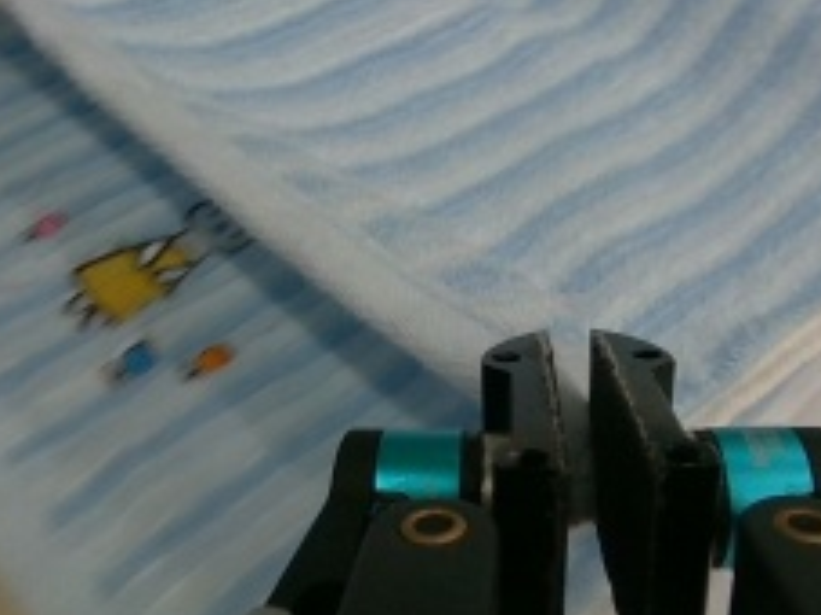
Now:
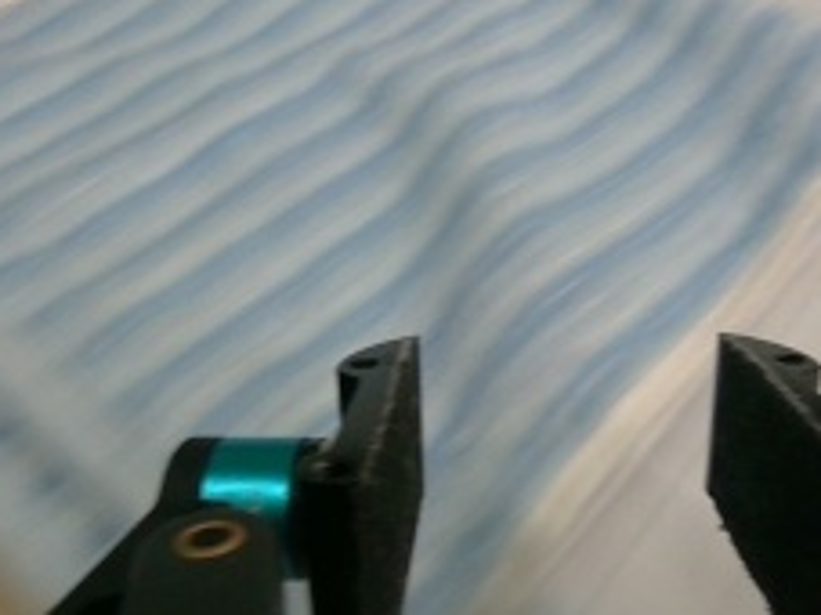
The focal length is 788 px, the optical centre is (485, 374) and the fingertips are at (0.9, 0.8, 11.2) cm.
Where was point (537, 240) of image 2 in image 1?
[629, 266]
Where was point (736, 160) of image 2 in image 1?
out of view
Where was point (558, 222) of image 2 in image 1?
[651, 248]
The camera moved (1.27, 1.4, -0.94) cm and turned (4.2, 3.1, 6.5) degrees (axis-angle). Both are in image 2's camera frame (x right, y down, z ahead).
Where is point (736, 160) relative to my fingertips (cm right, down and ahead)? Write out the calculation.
Same point in image 1: out of view, so can't triangulate
Depth ~ 22.8 cm
Right of the camera = (x - centre x) * depth / focal length = (736 - 485) * 22.8 / 788 = 7.3 cm
Down from the camera = (y - centre y) * depth / focal length = (160 - 374) * 22.8 / 788 = -6.2 cm
From the fingertips = (right, down, depth) - fingertips = (7.3, -6.2, 22.8) - (0.9, 0.8, 11.2) = (6.4, -7.0, 11.6) cm
Between the fingers? no
